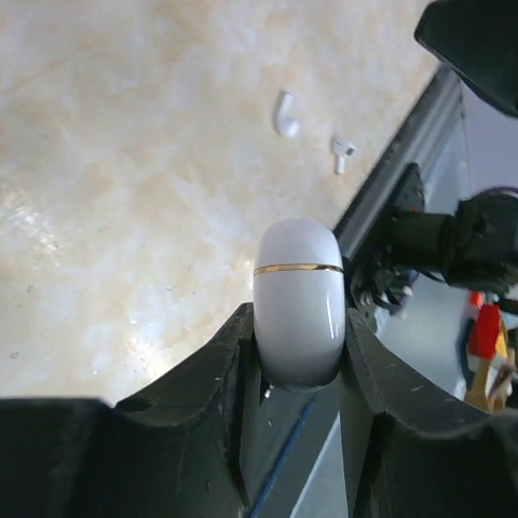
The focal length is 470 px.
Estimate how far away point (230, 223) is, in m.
0.30
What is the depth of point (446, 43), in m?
0.16
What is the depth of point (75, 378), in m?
0.22
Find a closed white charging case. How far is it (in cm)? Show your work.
Pixel: (297, 303)
Endpoints: (298, 218), (298, 389)
Span in pixels = 389 - 218 = 171 px
Actual span: about 4.1 cm
Depth = focal length * actual span / span in pixels = 470 * 4.1 / 171 = 11.3 cm
